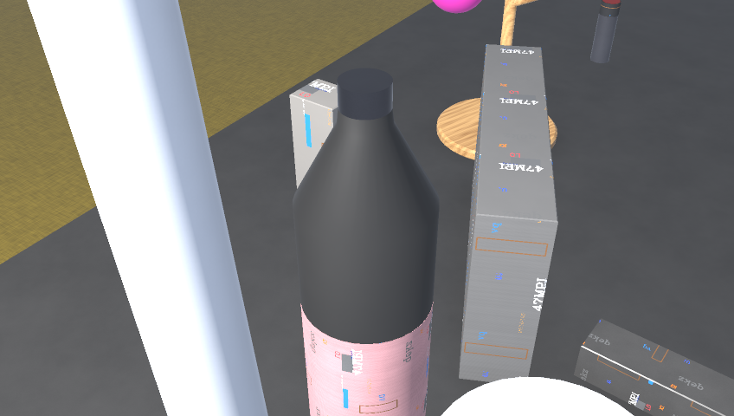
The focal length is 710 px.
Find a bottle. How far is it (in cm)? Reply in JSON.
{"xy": [366, 260], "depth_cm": 39.4}
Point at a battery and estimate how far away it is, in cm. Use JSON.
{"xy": [605, 30], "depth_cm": 78.9}
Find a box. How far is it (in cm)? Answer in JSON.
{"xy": [508, 217], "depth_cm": 50.1}
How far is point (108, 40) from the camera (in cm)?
21.9
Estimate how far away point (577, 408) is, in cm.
56.8
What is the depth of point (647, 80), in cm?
106.8
